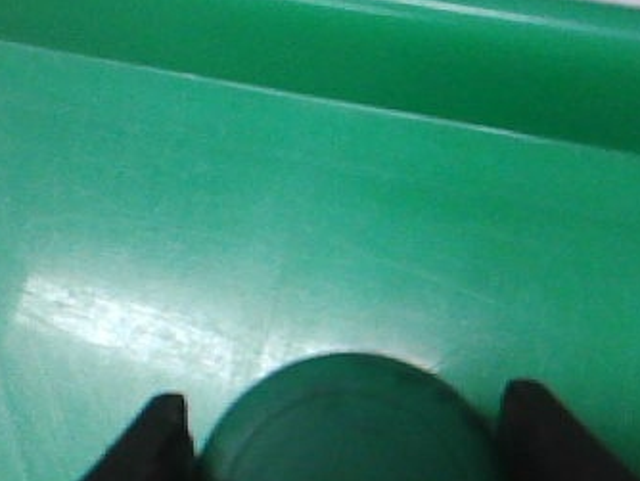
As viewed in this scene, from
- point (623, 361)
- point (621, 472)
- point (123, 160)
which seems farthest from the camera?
point (123, 160)

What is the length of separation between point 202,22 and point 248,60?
0.013 meters

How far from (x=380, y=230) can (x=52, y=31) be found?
86mm

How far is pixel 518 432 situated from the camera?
0.103m

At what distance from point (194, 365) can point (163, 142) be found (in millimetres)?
50

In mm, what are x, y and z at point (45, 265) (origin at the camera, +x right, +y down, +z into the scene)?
(-60, 5, 208)

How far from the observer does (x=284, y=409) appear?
0.364ft

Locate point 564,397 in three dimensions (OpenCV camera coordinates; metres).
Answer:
(0.049, 0.031, 0.188)

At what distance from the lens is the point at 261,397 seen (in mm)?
113

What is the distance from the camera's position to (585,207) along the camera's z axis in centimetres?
19.4

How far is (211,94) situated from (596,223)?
0.291 ft

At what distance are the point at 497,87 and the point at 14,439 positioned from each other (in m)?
0.124

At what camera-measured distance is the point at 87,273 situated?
0.206 meters

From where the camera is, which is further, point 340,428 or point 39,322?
point 39,322

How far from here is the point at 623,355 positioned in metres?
0.187

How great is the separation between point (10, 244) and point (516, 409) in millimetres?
138

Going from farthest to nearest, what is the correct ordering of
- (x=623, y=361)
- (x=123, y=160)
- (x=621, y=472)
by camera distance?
1. (x=123, y=160)
2. (x=623, y=361)
3. (x=621, y=472)

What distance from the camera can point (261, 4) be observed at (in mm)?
186

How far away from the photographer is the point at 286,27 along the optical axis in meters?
0.190

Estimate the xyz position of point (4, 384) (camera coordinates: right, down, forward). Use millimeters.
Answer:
(-67, 30, 204)

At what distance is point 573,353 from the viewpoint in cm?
18.9

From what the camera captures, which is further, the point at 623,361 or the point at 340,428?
the point at 623,361

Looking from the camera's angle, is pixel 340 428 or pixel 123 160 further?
pixel 123 160
